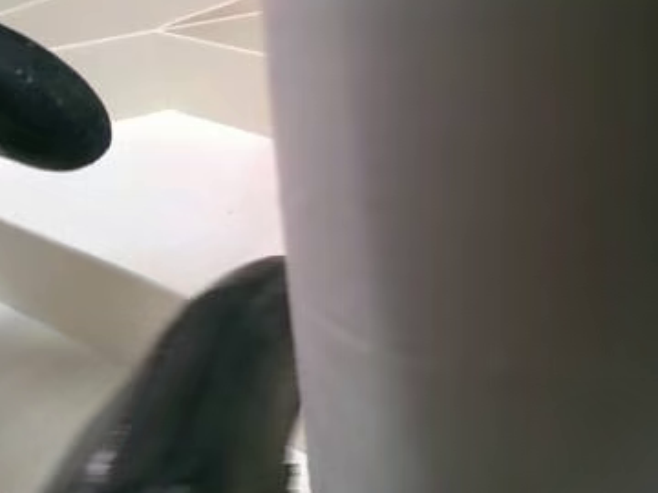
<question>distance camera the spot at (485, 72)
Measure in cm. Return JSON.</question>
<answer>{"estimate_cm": 4.9}</answer>
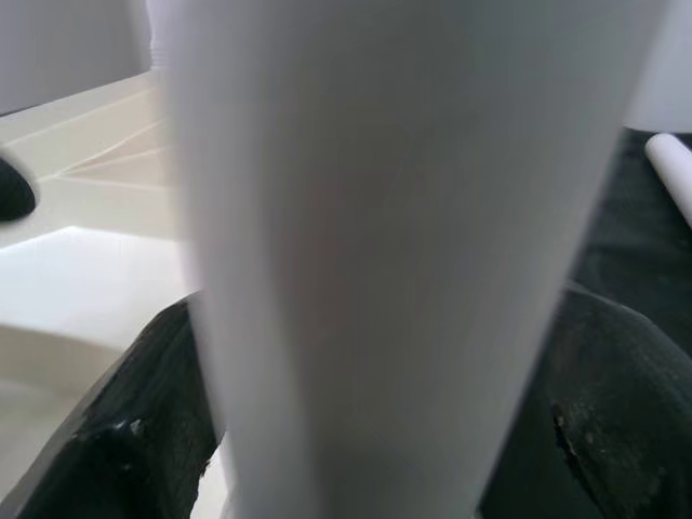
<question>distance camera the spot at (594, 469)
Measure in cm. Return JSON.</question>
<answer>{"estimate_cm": 7.1}</answer>
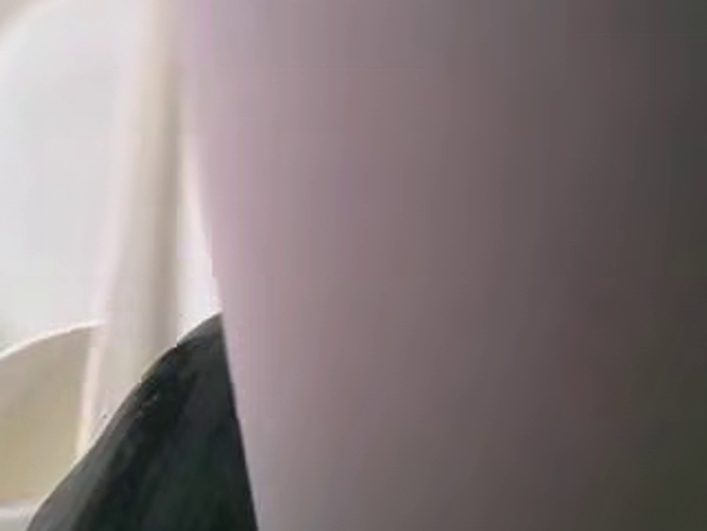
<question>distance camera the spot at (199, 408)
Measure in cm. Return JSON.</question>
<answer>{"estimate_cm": 6.8}</answer>
